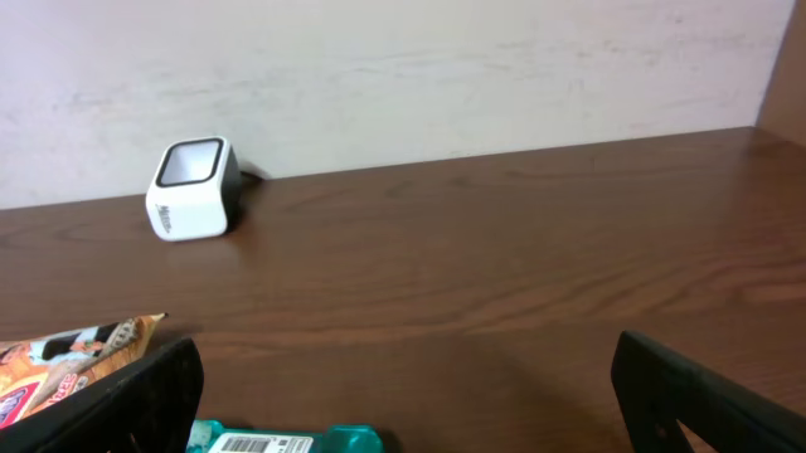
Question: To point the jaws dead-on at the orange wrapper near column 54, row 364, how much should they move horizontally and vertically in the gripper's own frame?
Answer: You'd move 22.0 cm left and 11.7 cm down.

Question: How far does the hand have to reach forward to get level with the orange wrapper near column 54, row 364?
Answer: About 12.4 cm along the axis.

